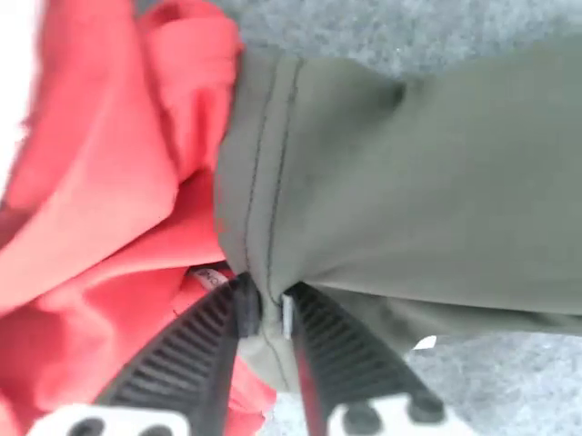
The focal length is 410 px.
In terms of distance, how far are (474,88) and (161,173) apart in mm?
111

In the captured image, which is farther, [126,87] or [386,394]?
[126,87]

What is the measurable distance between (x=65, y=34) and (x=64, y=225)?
0.169 ft

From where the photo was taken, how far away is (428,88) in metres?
0.148

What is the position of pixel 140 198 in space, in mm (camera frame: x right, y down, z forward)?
(-42, -6, 116)

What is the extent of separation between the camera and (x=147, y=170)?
0.114 metres

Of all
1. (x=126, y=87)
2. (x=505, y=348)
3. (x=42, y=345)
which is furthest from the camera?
(x=505, y=348)

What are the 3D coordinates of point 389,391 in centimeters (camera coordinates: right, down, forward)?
(2.0, 3.5, 8.2)

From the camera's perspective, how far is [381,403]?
75mm

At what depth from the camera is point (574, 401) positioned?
22.5 cm

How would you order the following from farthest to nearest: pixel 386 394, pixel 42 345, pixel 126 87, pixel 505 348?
pixel 505 348 > pixel 42 345 > pixel 126 87 > pixel 386 394

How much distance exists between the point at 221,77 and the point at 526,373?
212mm

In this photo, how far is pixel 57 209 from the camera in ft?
0.353

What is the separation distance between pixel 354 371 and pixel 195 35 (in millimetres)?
94

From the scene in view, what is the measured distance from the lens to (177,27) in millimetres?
110

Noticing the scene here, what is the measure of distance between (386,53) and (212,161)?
72 millimetres

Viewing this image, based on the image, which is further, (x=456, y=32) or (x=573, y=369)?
(x=573, y=369)

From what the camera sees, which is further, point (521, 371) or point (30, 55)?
point (521, 371)

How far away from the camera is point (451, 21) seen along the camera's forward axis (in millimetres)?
141

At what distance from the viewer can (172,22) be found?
0.109 metres

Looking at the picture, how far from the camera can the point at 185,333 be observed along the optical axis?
100 mm

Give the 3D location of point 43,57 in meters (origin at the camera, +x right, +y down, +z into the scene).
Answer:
(-0.070, -0.045, 0.116)

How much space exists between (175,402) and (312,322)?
41mm
